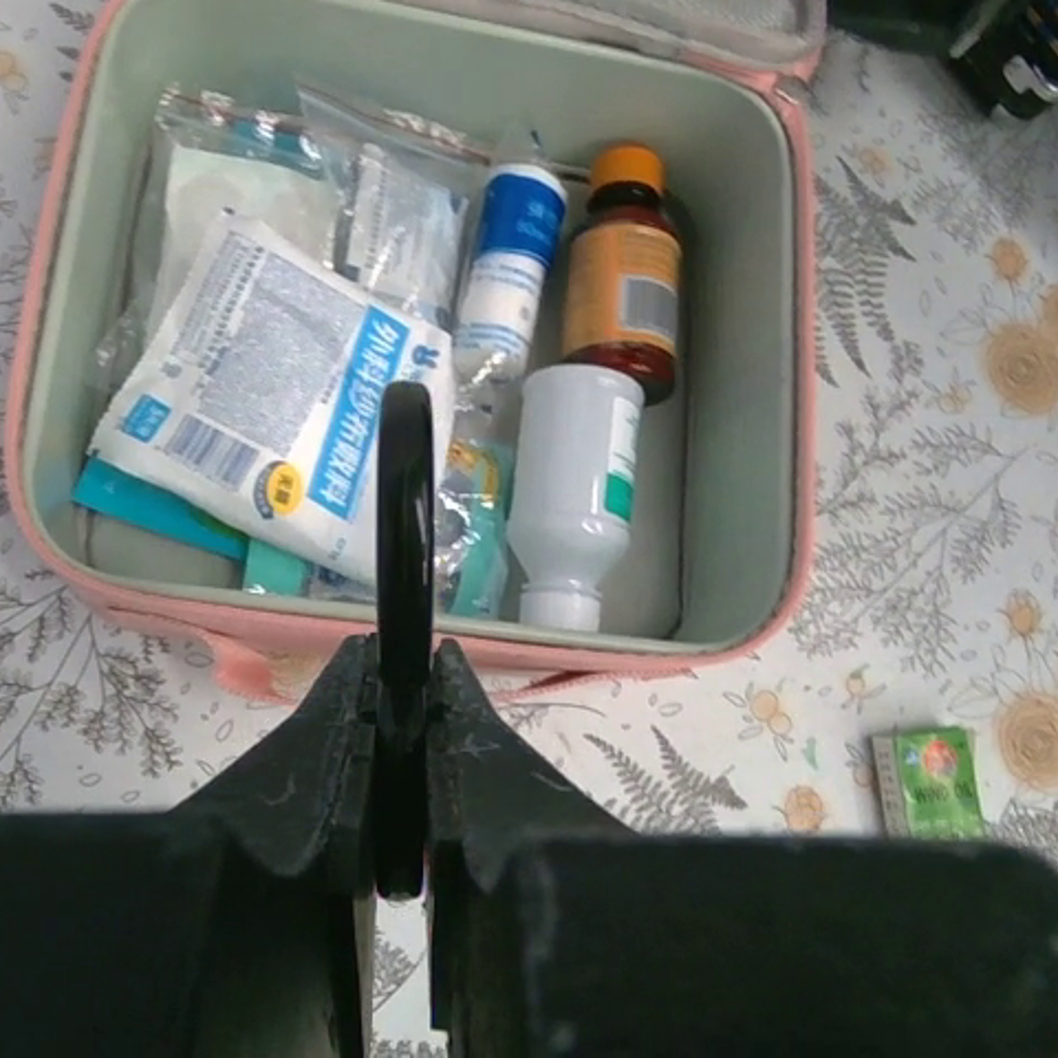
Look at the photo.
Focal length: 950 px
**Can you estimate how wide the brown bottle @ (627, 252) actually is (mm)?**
42mm

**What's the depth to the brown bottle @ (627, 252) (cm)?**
36.4cm

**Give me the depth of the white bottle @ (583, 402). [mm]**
345mm

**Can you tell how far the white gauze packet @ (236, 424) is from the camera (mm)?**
317mm

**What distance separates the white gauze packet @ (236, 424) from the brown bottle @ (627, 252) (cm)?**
16.5cm

